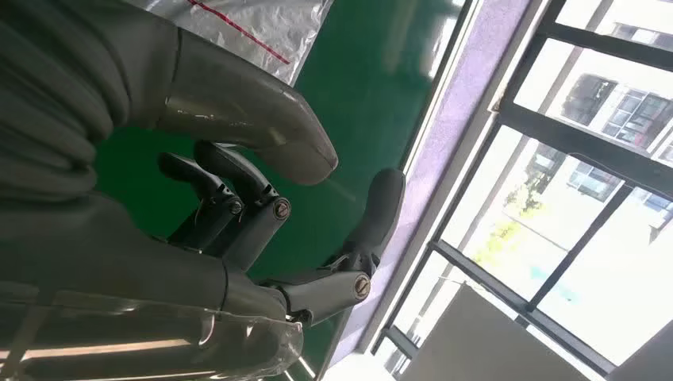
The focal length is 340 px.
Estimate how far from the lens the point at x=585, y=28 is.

69.9 inches

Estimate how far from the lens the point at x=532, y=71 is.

77.7 inches

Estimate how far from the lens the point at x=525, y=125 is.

78.5 inches

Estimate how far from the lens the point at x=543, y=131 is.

76.4 inches

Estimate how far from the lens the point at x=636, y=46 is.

64.9 inches

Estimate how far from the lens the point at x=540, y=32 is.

74.9 inches

